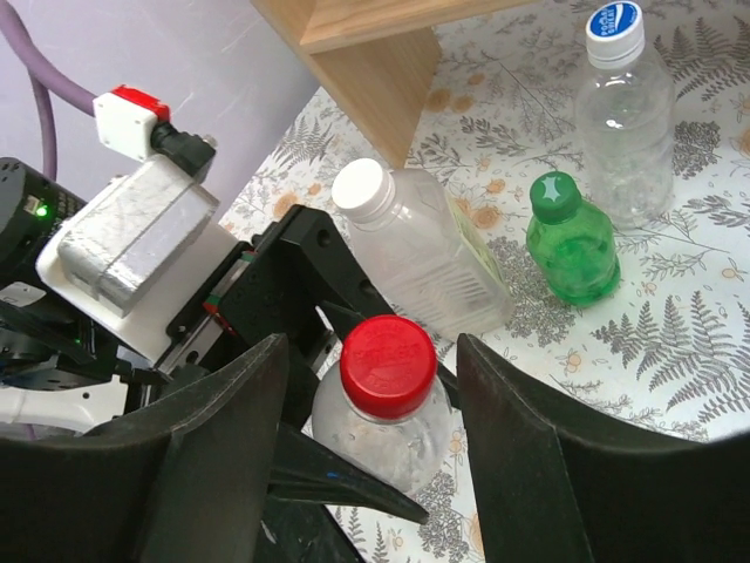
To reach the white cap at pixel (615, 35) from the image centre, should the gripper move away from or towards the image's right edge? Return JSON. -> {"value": "towards"}
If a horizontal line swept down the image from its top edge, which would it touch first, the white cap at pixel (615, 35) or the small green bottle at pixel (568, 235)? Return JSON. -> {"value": "the white cap"}
